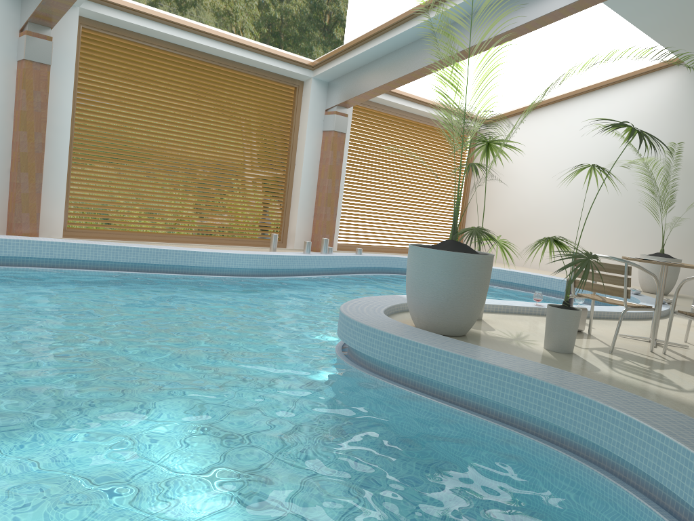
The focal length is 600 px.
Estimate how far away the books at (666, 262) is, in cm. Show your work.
Endpoints: (648, 261), (685, 263)
True size ≈ 32.5 cm
Apparent size = √((685 - 648)² + (263 - 261)²) = 37 px
Distance from the camera = focal length · true size / apparent size = 600 · 32.5 / 37 = 527.0 cm
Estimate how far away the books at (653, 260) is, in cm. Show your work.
Endpoints: (630, 258), (672, 261)
True size ≈ 36.6 cm
Apparent size = √((672 - 630)² + (261 - 258)²) = 42 px
Distance from the camera = focal length · true size / apparent size = 600 · 36.6 / 42 = 522.9 cm
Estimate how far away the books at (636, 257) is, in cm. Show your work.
Endpoints: (621, 257), (647, 259)
True size ≈ 23.6 cm
Apparent size = √((647 - 621)² + (259 - 257)²) = 26 px
Distance from the camera = focal length · true size / apparent size = 600 · 23.6 / 26 = 544.6 cm
